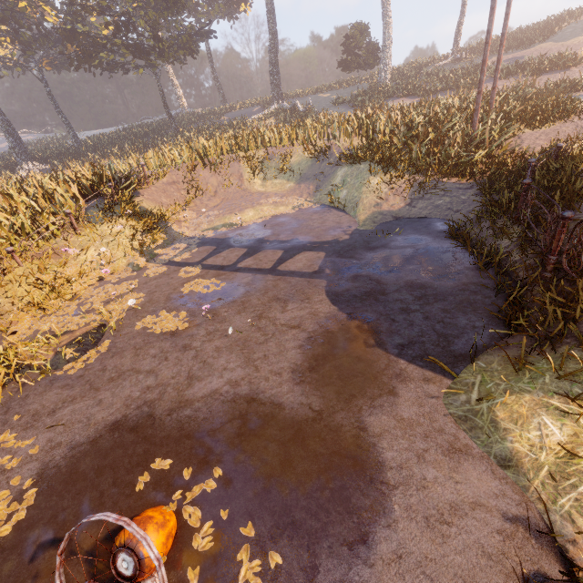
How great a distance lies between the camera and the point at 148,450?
3.64 m

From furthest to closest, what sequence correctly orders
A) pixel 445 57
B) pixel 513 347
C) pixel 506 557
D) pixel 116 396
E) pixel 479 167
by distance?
pixel 445 57 > pixel 479 167 > pixel 116 396 > pixel 513 347 > pixel 506 557

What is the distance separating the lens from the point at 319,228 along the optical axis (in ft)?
30.8

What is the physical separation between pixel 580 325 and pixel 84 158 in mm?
43502

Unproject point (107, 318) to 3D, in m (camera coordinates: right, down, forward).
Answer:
(-4.12, 0.60, 6.55)

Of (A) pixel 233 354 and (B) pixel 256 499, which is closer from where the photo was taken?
(B) pixel 256 499

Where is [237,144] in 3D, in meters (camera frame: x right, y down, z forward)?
(-3.17, -8.61, 17.06)

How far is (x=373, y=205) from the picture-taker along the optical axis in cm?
949

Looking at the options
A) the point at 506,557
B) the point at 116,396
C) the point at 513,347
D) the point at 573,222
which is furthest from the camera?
the point at 573,222

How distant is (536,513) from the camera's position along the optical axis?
2562mm

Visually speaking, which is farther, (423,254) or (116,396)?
(423,254)

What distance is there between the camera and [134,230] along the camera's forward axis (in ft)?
32.1

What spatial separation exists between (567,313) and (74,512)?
6498 mm

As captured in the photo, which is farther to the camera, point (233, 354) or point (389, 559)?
point (233, 354)

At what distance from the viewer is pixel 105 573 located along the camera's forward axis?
2.46m

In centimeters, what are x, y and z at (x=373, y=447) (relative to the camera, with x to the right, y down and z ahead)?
(92, 174, 325)

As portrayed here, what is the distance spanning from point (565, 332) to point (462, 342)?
3.81 ft

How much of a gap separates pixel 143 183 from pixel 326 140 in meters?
9.20

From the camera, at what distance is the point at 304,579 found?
2.43m

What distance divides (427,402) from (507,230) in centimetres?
488

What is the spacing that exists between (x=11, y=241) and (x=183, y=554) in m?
10.6

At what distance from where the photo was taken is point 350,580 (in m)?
2.38

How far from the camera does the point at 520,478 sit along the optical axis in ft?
9.11
